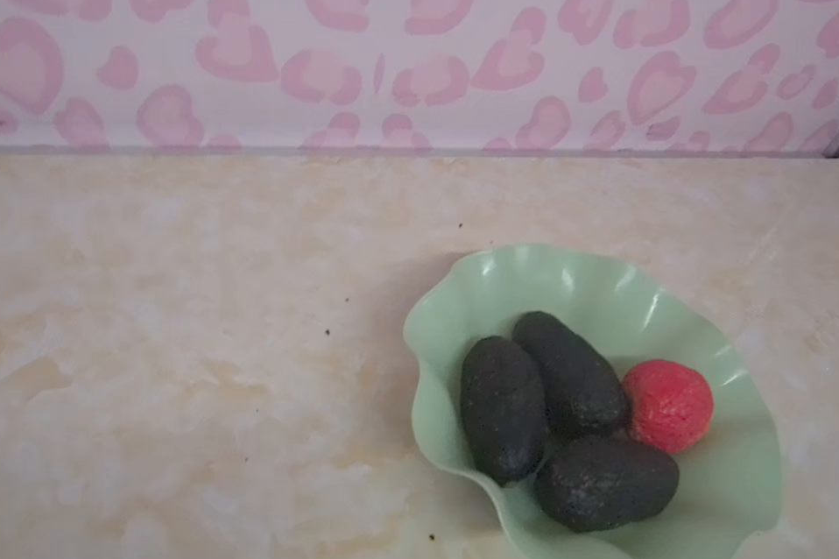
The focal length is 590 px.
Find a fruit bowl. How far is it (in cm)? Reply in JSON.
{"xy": [599, 293], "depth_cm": 42.4}
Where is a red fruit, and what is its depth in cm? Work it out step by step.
Pixel: (669, 392)
Edge pixels: (632, 412), (713, 399)
Size in the image = sqrt((713 - 632)**2 + (412 - 399)**2) = 82 px
True size ~ 4.8 cm
Depth = focal length * true size / size in the image = 590 * 4.8 / 82 = 34.5 cm
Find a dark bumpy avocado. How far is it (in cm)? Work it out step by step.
Pixel: (500, 403)
Edge pixels: (493, 335), (510, 481)
Size in the image = sqrt((510 - 493)**2 + (481 - 335)**2) = 147 px
True size ~ 8.6 cm
Depth = focal length * true size / size in the image = 590 * 8.6 / 147 = 34.5 cm
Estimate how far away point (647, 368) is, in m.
0.37
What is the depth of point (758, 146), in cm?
70.8
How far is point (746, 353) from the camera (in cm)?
47.9
